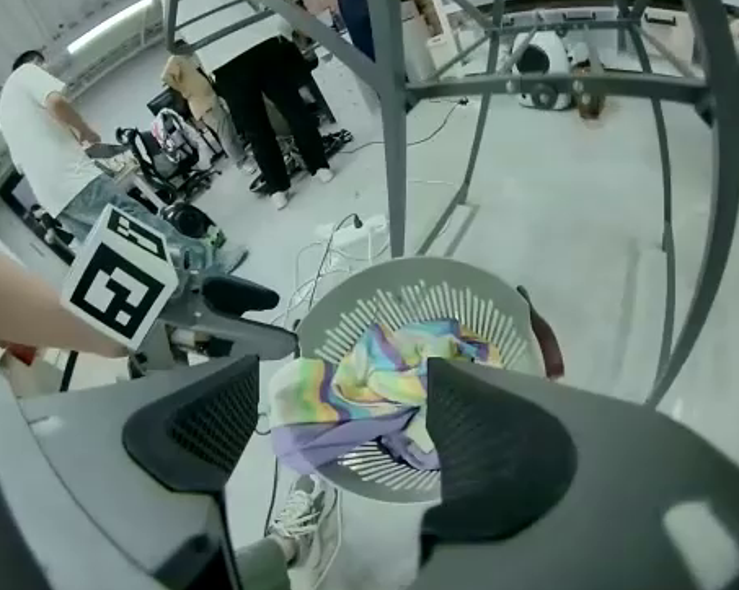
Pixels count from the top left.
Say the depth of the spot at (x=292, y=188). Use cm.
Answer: 142.3
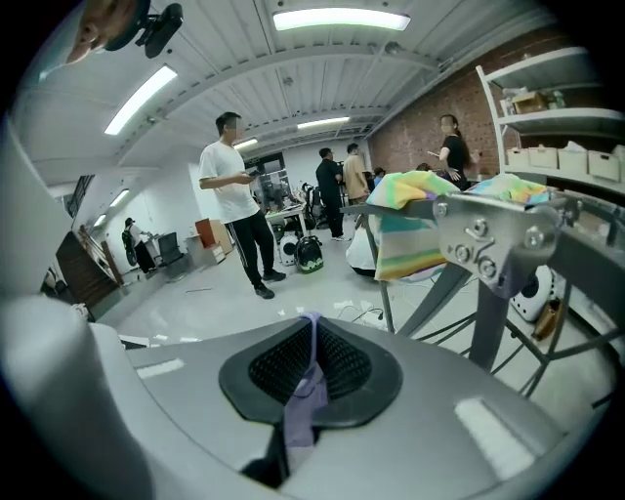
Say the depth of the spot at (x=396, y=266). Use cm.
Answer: 31.3
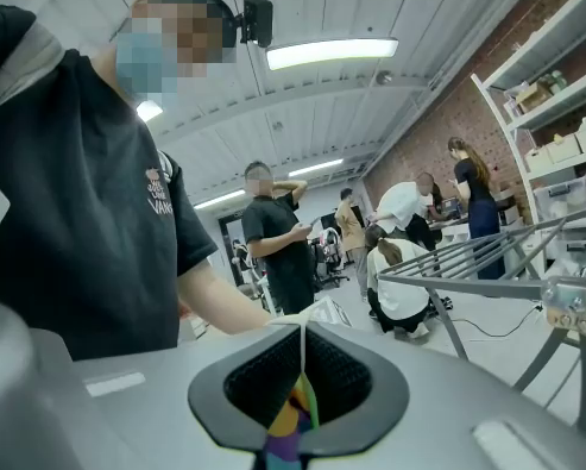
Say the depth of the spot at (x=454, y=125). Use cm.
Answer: 166.2
